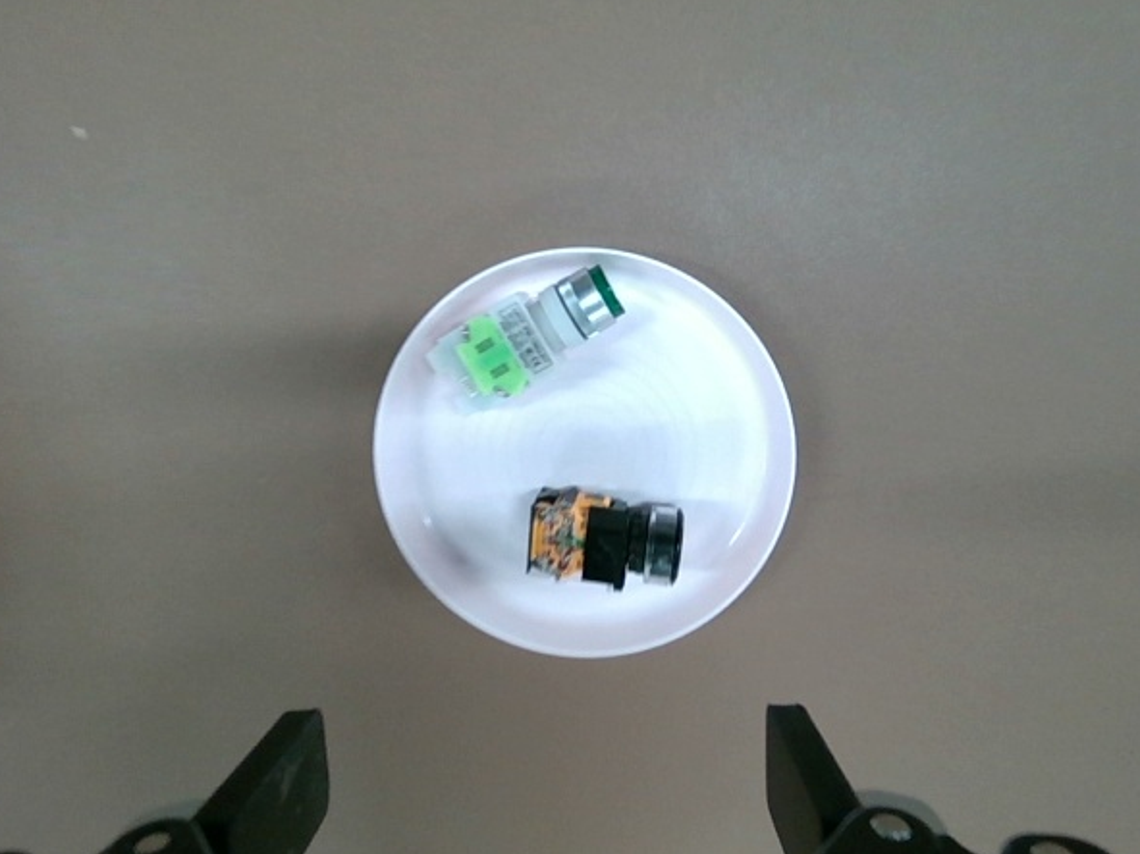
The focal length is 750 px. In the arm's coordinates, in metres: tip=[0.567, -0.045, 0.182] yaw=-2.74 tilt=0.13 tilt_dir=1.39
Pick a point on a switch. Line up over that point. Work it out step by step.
Switch: pixel (608, 538)
Spot straight below the gripper: (593, 493)
Gap right in the image ≈ 0.007 m
Gap up in the image ≈ -0.015 m
Image right, in the arm's axes = (cos(yaw), sin(yaw)) = (cos(-2.74), sin(-2.74)) = (-0.920, -0.391)
Image up, in the arm's axes = (-sin(yaw), cos(yaw)) = (0.391, -0.920)
Move = gap right × image right + gap up × image up = 0.007 × (-0.920, -0.391) + (-0.015) × (0.391, -0.920) = (-0.012, 0.011) m
Goal = tip + move = (0.567, -0.045) + (-0.012, 0.011) = (0.555, -0.034) m
Distance to move = √((-0.012)² + 0.011²) = 0.016 m
Already lined up (within 0.02 m)? 0.016 < 0.02, so yes
